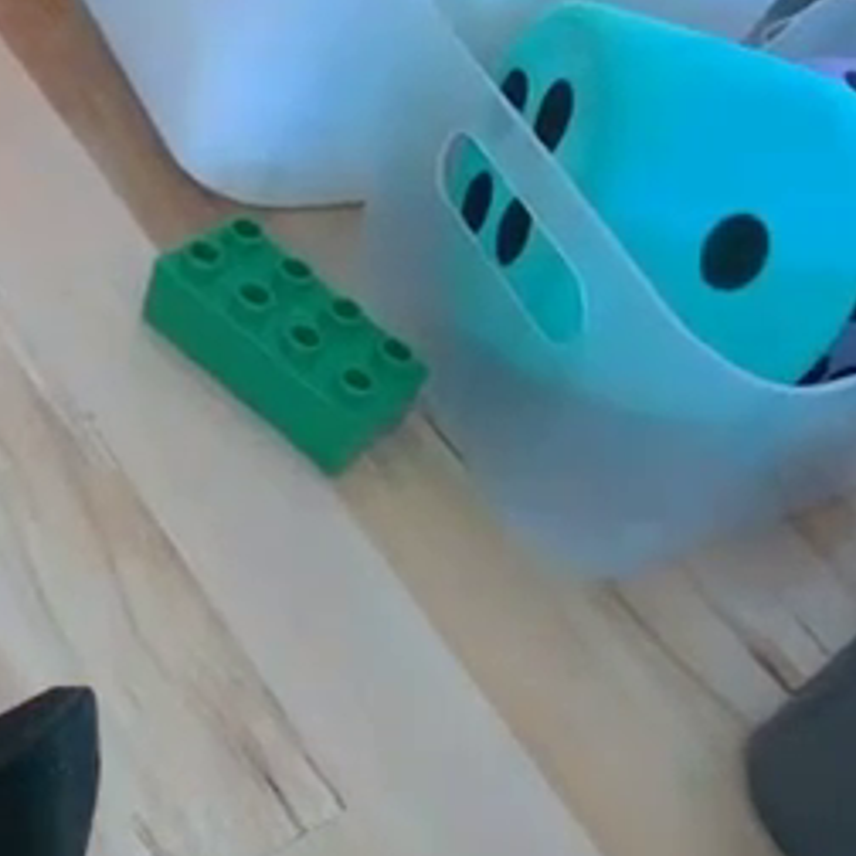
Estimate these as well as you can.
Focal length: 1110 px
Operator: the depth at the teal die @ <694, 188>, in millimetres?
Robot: 235 millimetres
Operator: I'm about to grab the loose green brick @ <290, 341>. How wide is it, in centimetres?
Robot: 3.6 centimetres
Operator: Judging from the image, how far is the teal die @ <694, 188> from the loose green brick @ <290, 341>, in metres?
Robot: 0.096 metres
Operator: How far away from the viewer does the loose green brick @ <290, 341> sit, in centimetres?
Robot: 25.8 centimetres
